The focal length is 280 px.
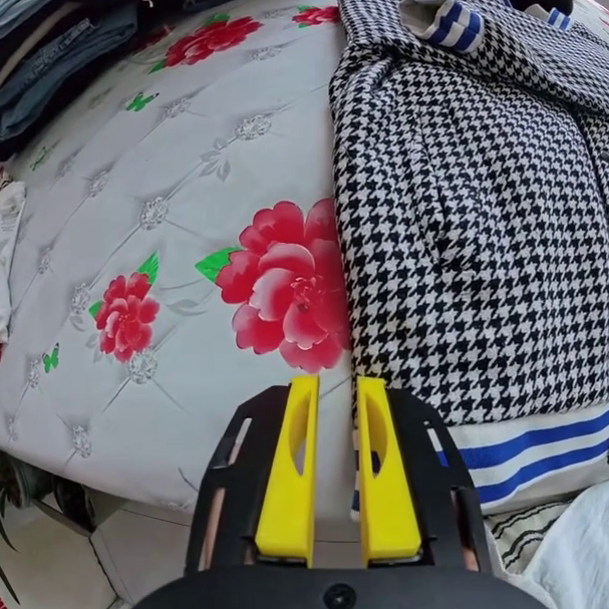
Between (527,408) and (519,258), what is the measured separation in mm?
134

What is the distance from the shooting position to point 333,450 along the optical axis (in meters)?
0.241

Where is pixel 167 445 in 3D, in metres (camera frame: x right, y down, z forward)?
(-0.161, 0.147, 0.274)

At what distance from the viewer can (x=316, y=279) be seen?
0.281 m

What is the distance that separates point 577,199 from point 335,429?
0.352 metres

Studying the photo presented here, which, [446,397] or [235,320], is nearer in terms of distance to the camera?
[446,397]

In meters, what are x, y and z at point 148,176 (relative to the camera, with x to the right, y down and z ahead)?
(-0.214, -0.185, 0.354)

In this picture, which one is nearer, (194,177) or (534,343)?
(534,343)

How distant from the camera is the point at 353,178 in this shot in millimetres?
237

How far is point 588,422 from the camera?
165 millimetres

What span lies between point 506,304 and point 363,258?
4.98 inches

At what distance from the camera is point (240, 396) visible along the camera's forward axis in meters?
0.269

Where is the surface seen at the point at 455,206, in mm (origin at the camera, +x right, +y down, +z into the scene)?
(127, -93, 224)

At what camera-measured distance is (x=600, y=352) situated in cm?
17.0

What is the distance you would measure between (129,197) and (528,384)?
1.670 ft

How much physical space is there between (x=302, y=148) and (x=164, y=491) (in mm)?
430

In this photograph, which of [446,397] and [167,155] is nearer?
[446,397]

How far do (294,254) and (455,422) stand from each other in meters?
0.217

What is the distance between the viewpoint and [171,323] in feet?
0.989

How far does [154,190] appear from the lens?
0.346m

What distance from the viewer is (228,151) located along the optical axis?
33.3 cm
